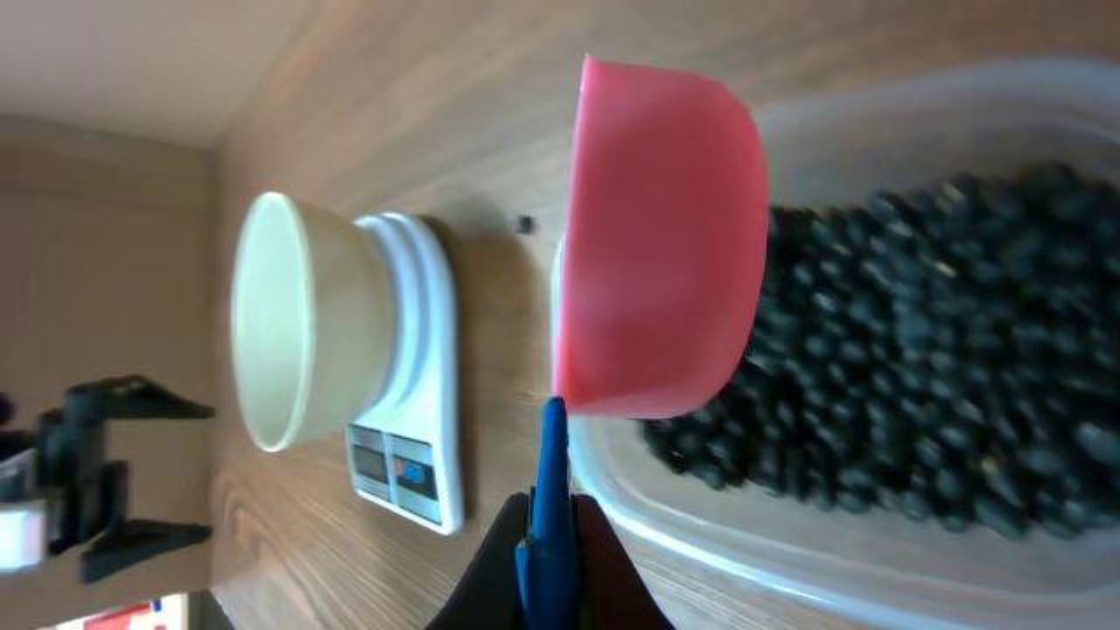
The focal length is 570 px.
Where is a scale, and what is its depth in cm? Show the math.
Position in the image: (403, 436)
Edges: (396, 213), (406, 516)
Size in the image = sqrt((406 - 396)^2 + (516 - 213)^2) = 303 px
Actual size: about 21.4 cm
Depth = focal length * actual size / size in the image = 570 * 21.4 / 303 = 40.3 cm
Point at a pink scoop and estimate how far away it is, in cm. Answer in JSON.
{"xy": [667, 212], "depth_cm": 10.6}
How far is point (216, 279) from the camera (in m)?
0.958
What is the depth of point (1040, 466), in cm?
12.9
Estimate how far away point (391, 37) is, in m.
0.462
